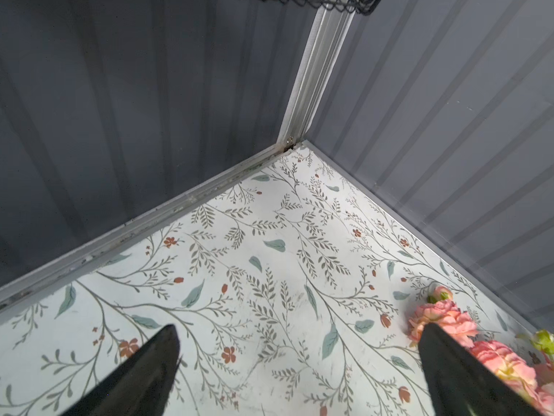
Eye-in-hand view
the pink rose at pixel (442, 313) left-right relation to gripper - Right
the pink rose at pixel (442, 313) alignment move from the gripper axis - 17.5 centimeters to the right, then 15.8 centimeters down
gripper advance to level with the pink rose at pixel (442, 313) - 14.0 centimeters
